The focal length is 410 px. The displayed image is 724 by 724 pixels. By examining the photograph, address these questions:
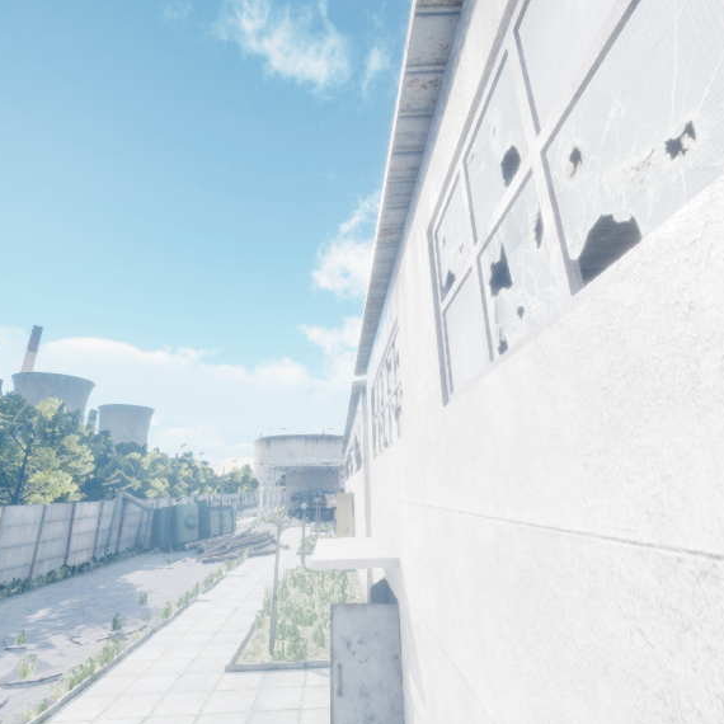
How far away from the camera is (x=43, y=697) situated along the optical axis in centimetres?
914

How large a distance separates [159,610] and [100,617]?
6.23ft

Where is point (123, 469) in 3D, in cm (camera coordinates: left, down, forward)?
(2016, 901, 3461)

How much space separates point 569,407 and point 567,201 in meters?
5.49

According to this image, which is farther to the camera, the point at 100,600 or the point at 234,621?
the point at 100,600

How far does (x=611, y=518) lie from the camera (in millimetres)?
1648

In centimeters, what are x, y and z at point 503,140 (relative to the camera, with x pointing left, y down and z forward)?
(-148, -232, 416)

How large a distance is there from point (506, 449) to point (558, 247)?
50.1 inches

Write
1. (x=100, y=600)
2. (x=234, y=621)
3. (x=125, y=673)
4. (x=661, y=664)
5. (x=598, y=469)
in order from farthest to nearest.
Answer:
1. (x=100, y=600)
2. (x=234, y=621)
3. (x=125, y=673)
4. (x=598, y=469)
5. (x=661, y=664)

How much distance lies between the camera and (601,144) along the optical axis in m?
5.00

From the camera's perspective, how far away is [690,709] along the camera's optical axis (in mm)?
1314

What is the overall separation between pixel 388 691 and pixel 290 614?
8.67m

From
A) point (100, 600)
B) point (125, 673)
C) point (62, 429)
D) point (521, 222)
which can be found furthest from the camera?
point (62, 429)

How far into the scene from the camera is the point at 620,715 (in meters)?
1.63

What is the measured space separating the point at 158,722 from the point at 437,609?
7364 millimetres

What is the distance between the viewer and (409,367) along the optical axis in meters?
5.94

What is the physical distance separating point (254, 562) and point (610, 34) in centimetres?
2896

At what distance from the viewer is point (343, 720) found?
683 centimetres

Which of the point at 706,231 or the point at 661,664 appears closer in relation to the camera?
the point at 706,231

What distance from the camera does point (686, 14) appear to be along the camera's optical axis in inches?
144

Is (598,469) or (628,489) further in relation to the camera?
(598,469)

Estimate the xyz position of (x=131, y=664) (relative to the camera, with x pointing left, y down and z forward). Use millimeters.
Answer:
(5956, 7797, 10795)

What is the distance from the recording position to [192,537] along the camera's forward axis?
1253 inches
